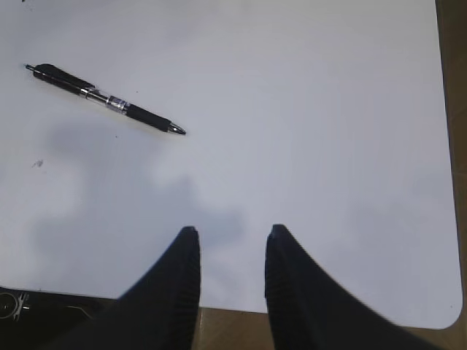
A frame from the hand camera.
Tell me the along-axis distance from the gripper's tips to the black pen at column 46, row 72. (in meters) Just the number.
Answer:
0.216
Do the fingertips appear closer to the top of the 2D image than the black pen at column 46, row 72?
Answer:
no
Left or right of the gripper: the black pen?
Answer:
left
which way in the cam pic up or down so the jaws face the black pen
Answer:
up
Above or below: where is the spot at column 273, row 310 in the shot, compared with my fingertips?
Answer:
below
